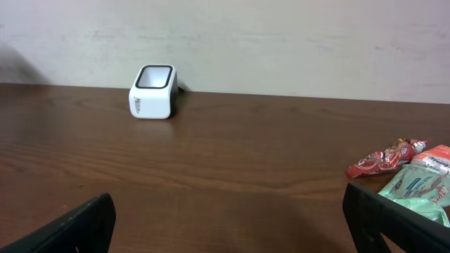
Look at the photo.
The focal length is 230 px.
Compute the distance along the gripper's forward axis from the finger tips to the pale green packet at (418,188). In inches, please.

6.0 inches.

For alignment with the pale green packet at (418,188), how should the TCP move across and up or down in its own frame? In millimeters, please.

Right: 242 millimeters, down: 117 millimeters.

